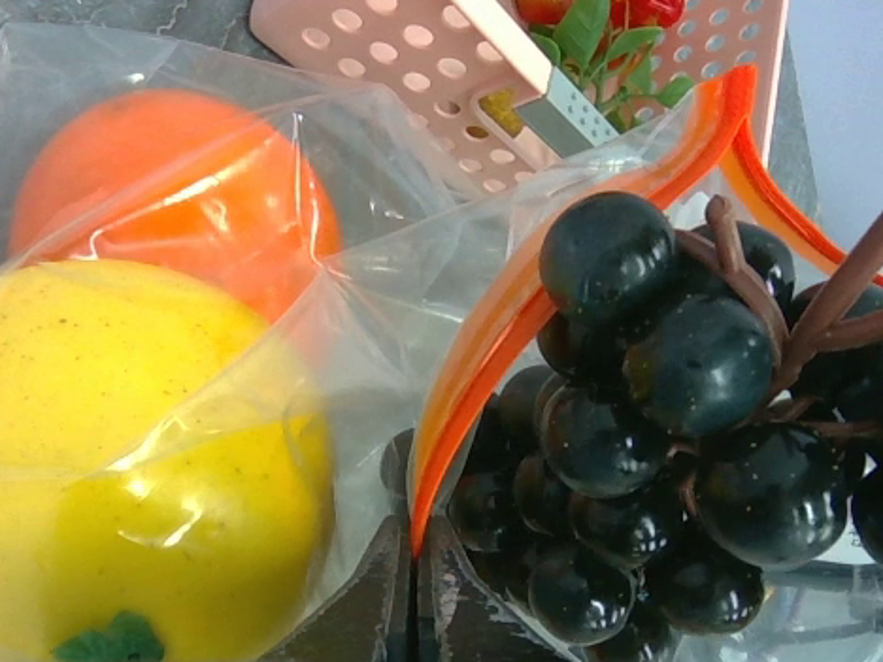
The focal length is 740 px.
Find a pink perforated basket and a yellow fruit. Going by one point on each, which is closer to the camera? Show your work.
Pink perforated basket: at (446, 44), depth ≈ 20.6 cm
Yellow fruit: at (51, 478), depth ≈ 11.7 cm
Comparison: 11.7 < 20.6
Closer to the camera: yellow fruit
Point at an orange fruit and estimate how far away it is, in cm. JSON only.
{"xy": [174, 180], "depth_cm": 17.4}
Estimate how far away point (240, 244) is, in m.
0.184
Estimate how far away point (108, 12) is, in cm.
20.3
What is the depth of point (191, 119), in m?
0.182
